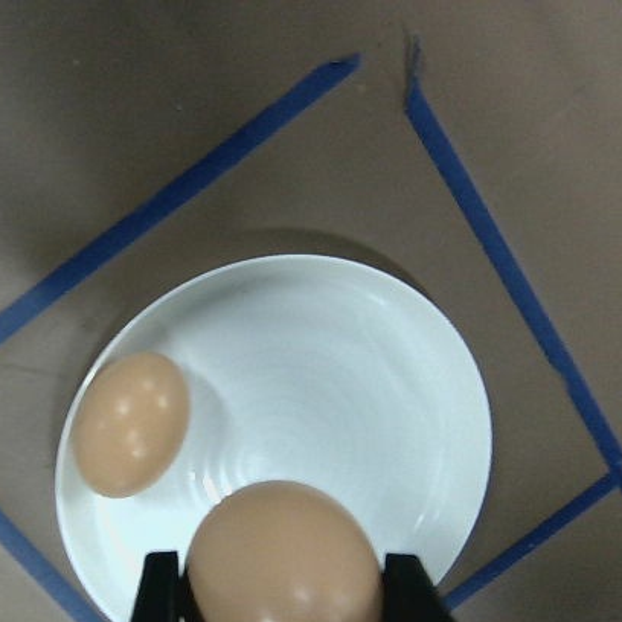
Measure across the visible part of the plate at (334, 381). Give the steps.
Real size ≈ 18.2 cm
Edge pixels: (57, 459), (486, 400)
Size in the image = √((486 − 57)² + (459 − 400)²) = 433 px
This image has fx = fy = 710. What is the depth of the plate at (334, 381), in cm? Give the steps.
Distance from the camera = focal length × real size ÷ size in the image = 710 × 18.2 ÷ 433 = 29.8 cm
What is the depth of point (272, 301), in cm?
28.8
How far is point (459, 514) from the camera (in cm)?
32.1
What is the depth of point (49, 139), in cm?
26.5
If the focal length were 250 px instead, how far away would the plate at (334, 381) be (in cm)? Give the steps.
Distance from the camera = focal length × real size ÷ size in the image = 250 × 18.2 ÷ 433 = 10.5 cm
